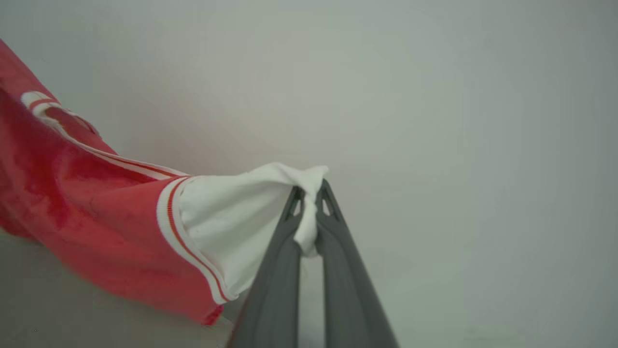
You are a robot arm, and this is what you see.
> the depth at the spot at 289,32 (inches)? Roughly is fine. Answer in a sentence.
The estimated depth of the spot at 289,32 from the camera is 9 in.
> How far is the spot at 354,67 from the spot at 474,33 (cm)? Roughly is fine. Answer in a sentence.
The Euclidean distance from the spot at 354,67 to the spot at 474,33 measures 12 cm.
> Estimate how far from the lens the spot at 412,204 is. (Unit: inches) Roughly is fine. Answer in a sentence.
In this image, the depth of the spot at 412,204 is roughly 12 in.
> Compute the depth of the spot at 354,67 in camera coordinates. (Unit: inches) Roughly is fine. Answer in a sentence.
The range from the camera to the spot at 354,67 is 10 in.
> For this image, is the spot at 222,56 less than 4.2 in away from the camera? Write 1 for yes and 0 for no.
0
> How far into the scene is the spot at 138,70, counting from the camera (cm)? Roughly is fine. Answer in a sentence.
Seen from the camera, the spot at 138,70 lies at a depth of 29 cm.
